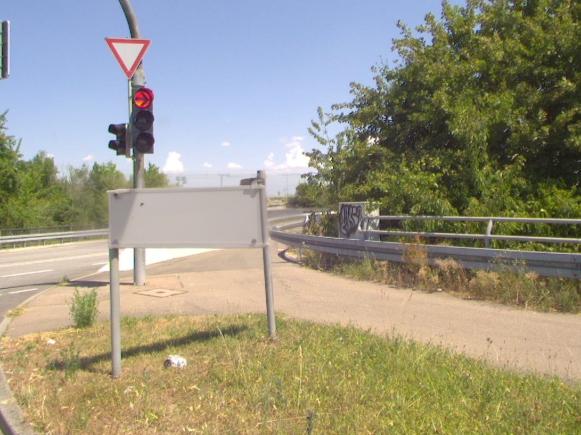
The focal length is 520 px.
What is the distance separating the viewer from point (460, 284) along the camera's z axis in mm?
7743

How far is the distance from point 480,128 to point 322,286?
4064 millimetres

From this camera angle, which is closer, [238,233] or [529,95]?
[238,233]

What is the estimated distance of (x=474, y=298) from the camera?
24.0 feet

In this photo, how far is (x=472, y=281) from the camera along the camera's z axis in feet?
25.8

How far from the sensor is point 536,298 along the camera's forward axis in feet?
22.3

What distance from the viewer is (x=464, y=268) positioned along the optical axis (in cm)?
778

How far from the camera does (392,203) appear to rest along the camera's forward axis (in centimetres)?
997

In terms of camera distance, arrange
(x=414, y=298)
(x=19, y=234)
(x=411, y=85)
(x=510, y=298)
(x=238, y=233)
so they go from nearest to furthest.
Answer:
(x=238, y=233) → (x=510, y=298) → (x=414, y=298) → (x=411, y=85) → (x=19, y=234)

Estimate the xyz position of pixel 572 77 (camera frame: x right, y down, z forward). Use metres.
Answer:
(5.19, -2.47, 9.64)

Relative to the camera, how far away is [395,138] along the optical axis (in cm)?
1272

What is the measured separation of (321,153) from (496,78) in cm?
954

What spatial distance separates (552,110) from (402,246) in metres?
4.19

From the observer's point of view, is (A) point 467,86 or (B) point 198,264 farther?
(B) point 198,264

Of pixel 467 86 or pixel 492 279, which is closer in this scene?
pixel 492 279

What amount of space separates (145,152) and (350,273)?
426 centimetres

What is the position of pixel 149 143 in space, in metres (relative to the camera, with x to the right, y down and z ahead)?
(-2.55, -1.28, 9.36)

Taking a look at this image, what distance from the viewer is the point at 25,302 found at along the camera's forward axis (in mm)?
8485

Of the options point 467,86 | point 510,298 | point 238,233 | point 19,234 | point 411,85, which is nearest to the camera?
point 238,233

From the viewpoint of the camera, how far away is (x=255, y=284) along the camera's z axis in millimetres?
9056

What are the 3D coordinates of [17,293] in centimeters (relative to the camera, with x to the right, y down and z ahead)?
(-498, 134, 948)

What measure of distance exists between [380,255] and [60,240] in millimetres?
26655

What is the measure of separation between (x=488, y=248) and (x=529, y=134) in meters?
2.31
